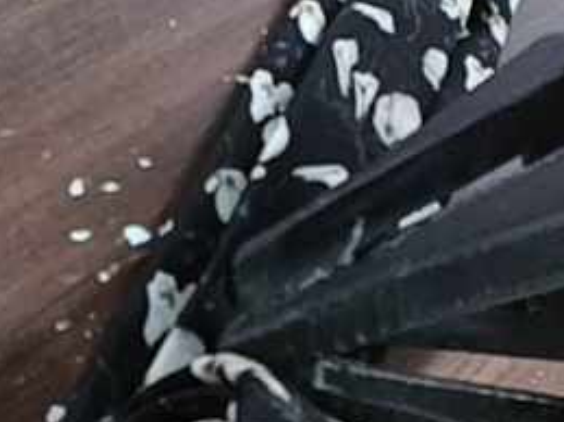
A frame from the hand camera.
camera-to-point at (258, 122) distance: 0.170 metres.
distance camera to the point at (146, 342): 0.140 metres.
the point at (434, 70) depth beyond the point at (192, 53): 0.036 metres.
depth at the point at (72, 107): 0.149 metres.
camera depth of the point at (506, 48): 0.233 metres.
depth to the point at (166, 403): 0.101 metres.
